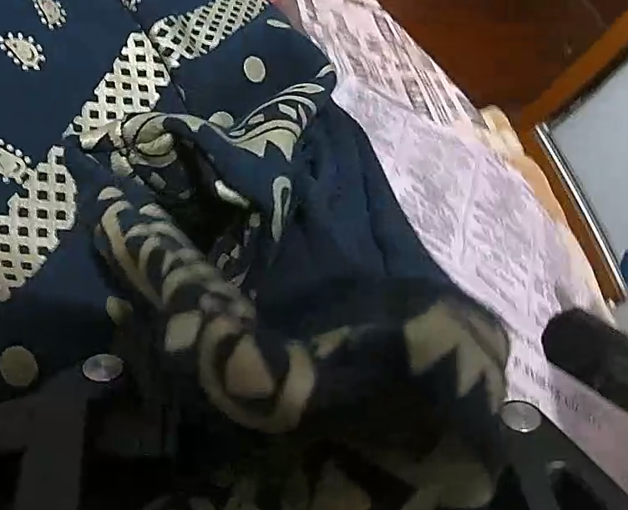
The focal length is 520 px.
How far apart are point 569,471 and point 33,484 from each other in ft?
0.238

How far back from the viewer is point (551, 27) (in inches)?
63.18

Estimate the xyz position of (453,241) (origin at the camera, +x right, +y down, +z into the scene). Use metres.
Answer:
(0.065, -0.004, 0.234)

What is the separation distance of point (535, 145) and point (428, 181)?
105.8 centimetres

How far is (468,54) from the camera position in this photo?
53.46 inches

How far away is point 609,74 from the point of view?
0.966 meters

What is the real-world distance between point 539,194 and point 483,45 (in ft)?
4.377

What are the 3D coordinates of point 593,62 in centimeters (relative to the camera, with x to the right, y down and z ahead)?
(63.0, -38.1, 95.1)

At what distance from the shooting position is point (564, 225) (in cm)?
29.4

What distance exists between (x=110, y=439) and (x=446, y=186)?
0.219m

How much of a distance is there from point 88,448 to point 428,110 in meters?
0.276

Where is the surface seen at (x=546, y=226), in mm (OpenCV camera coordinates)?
(135, -11, 276)

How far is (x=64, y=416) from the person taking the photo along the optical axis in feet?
0.222

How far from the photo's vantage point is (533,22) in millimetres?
1658

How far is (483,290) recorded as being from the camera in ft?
0.749

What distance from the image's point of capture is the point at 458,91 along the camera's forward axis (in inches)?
12.51

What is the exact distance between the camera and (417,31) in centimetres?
127.7

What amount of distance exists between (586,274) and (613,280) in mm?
1024
